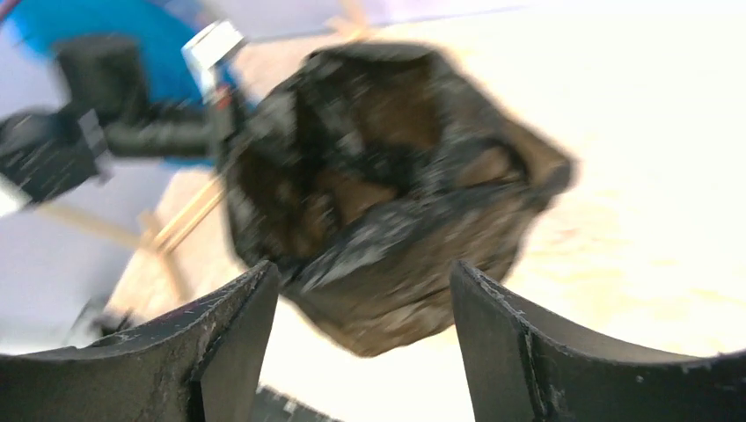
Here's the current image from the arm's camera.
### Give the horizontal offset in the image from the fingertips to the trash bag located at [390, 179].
Right: 2.0cm.

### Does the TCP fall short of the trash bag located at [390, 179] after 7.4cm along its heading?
Yes.

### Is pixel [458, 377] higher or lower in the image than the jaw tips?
Lower.

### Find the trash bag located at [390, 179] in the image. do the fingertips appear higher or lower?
Lower.

